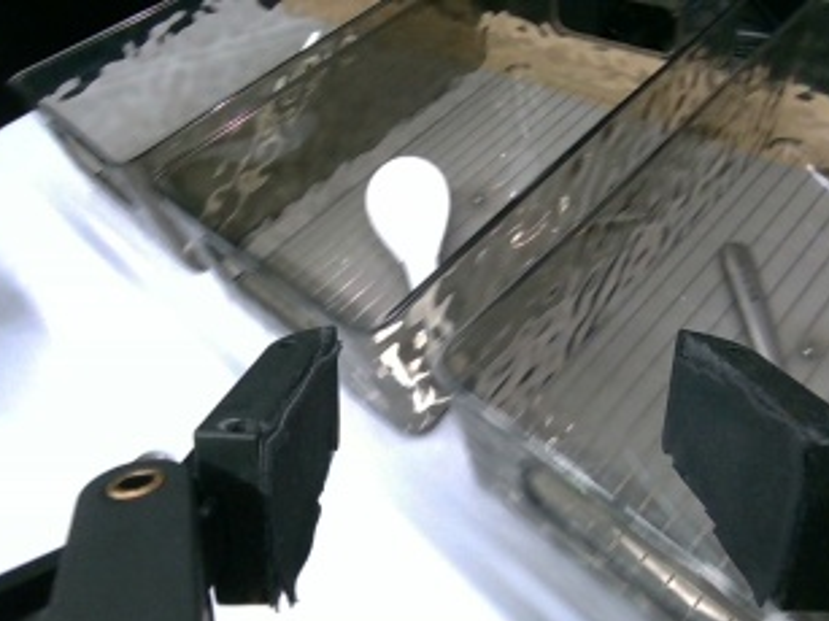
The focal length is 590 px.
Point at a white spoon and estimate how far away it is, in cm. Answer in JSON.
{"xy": [409, 190], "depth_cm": 31.1}
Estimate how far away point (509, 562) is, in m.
0.207
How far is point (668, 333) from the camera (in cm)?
25.5
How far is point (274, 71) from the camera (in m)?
0.299
